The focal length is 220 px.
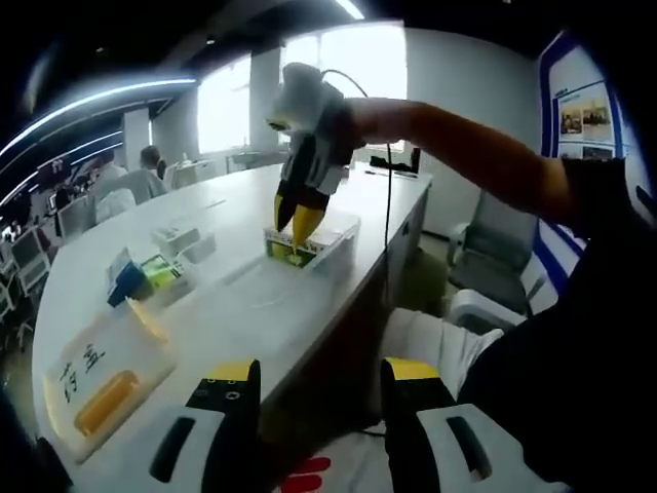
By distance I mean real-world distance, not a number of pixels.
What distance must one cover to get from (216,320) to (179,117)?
189.35 inches

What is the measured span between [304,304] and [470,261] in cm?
115.8

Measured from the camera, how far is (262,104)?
7.266ft

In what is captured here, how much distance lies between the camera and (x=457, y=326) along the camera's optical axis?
40.6 centimetres

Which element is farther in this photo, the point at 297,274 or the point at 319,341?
the point at 297,274

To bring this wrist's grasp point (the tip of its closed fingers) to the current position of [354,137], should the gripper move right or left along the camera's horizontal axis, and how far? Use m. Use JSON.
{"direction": "right", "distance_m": 0.033}

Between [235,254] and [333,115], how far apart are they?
0.937ft

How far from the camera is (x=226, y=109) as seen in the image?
2.500m

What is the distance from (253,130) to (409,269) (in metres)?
2.637

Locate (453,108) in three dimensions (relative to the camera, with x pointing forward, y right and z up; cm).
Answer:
(136.6, 116.8, 140.2)

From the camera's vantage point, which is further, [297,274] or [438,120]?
[297,274]

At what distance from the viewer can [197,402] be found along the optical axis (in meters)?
0.060

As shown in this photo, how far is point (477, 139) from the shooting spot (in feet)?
0.651

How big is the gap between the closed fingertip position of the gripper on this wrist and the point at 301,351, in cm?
9.4

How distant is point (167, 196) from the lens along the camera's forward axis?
34.50 inches

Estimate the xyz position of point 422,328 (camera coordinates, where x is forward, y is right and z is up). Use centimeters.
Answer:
(39.2, 19.3, -13.5)

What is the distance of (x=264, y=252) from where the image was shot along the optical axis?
377 millimetres

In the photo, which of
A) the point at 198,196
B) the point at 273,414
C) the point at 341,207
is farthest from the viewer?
the point at 198,196

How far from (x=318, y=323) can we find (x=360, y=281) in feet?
0.328

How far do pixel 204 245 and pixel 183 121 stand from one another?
4450 millimetres

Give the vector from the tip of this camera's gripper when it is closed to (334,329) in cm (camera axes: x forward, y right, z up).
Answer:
(12.4, 1.2, -3.1)

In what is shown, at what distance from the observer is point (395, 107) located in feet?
0.661

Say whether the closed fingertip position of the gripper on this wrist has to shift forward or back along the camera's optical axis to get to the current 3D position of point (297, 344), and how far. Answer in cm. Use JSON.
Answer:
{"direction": "forward", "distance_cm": 8.8}

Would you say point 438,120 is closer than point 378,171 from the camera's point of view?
Yes

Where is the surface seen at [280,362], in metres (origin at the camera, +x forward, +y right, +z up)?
(0.193, -0.045, -0.099)

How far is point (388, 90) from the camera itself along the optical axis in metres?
1.576

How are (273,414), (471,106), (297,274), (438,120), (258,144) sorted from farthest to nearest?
(258,144), (471,106), (297,274), (438,120), (273,414)
